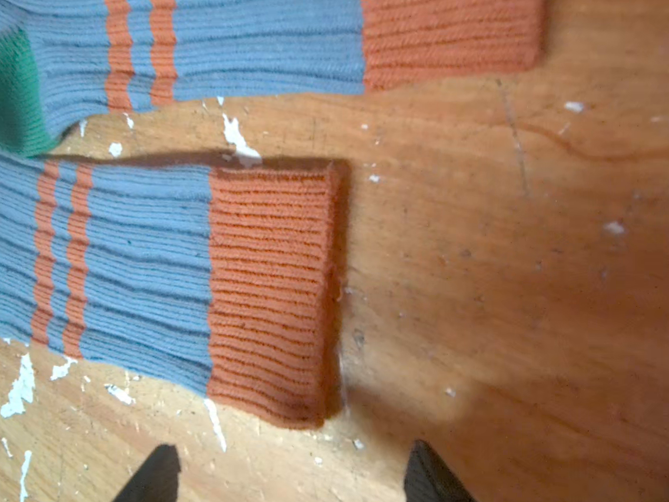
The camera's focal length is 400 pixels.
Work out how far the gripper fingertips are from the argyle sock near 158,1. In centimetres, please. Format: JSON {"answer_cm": 13.3}
